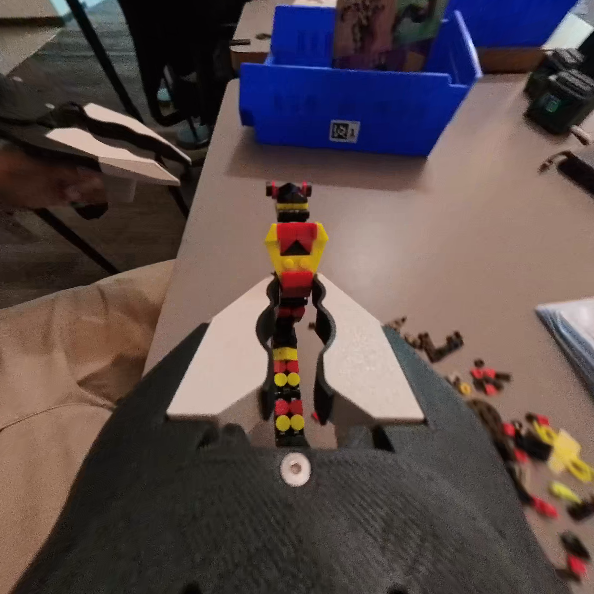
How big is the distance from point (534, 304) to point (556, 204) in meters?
0.170

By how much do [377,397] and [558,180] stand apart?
0.480m

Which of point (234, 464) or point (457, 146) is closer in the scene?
point (234, 464)

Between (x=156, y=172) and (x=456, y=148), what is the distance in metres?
0.422

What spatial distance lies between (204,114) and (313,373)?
1.009 m

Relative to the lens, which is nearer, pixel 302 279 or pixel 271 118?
pixel 302 279

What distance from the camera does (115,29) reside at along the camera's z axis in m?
2.531

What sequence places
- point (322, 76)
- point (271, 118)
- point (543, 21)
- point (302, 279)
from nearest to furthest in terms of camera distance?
point (302, 279), point (322, 76), point (271, 118), point (543, 21)

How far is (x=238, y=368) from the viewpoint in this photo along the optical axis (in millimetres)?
76

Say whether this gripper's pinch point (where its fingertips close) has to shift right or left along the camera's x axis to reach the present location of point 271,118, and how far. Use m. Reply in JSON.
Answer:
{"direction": "left", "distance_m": 0.036}

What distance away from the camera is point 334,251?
0.976 ft

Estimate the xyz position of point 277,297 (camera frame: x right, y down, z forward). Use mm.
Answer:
(-10, 0, 128)

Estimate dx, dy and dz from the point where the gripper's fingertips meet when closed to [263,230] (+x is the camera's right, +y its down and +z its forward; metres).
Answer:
(-0.043, -0.070, 0.162)

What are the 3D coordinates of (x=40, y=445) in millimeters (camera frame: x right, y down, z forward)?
(-257, 149, 249)

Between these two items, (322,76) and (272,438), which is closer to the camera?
(272,438)

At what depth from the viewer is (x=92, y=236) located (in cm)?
123.7

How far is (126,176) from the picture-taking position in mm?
233

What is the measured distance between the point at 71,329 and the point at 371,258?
38.3 cm

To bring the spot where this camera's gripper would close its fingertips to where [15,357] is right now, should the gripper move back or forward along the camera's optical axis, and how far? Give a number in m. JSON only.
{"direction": "forward", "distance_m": 0.132}

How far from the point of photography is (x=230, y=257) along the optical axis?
0.970ft

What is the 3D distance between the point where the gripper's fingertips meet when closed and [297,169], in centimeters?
27.9

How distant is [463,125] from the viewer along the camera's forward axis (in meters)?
0.414

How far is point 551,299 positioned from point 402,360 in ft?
0.975

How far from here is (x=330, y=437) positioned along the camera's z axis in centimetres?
20.6

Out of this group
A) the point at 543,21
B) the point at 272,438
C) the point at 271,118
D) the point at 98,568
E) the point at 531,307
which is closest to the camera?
the point at 98,568

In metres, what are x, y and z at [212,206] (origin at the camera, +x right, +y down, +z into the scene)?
(-0.114, -0.122, 0.336)

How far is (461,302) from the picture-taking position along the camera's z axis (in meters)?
0.263
